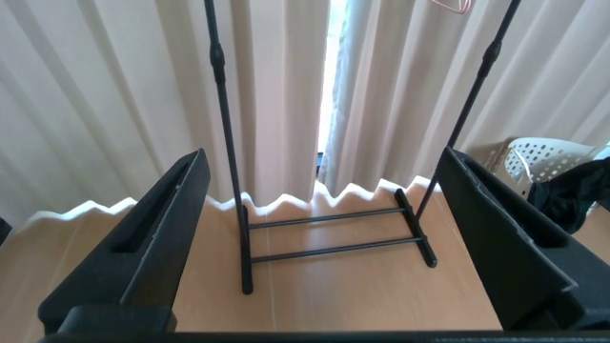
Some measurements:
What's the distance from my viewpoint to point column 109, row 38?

89.3 centimeters

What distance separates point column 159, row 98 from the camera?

107.3 centimeters

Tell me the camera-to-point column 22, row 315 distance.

114.9 centimeters

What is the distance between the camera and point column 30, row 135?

111.8 centimeters

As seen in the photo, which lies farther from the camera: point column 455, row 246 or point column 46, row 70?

Point column 455, row 246

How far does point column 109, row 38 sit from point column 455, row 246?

149.4 centimeters

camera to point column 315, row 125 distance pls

120.8 centimeters

